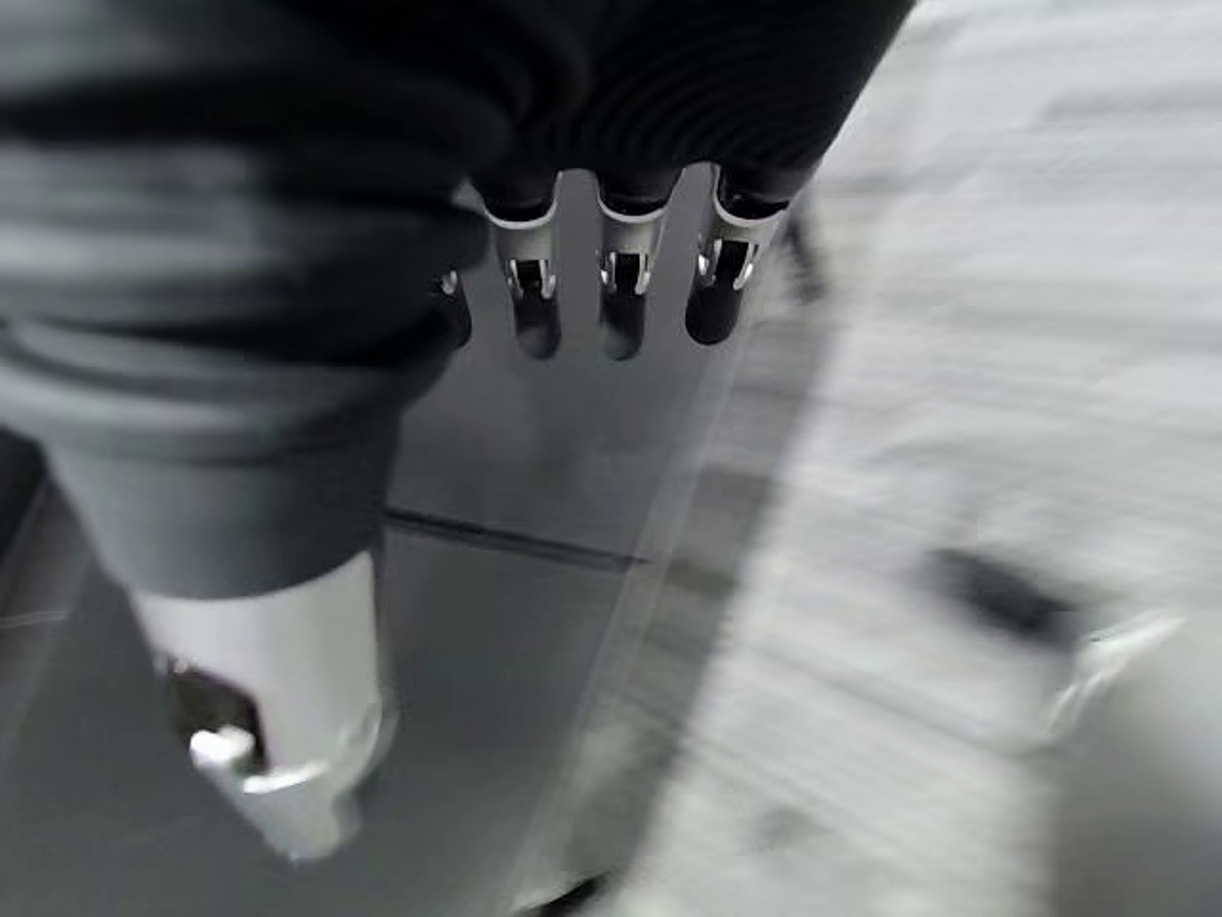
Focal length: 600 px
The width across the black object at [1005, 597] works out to 5.0 centimeters.
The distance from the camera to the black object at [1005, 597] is 52.1 centimeters.
